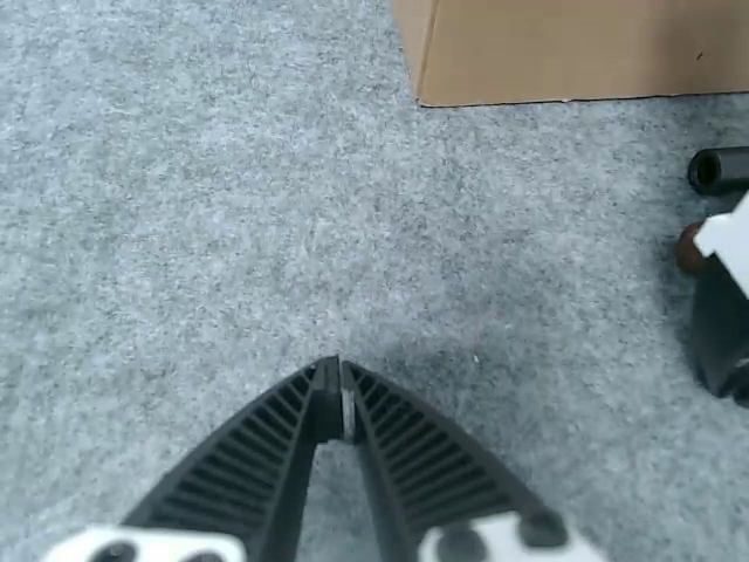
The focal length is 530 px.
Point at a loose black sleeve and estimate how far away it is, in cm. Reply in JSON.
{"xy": [715, 170], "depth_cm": 21.2}
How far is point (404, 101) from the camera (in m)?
0.230
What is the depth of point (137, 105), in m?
0.217
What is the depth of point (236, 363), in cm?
17.5
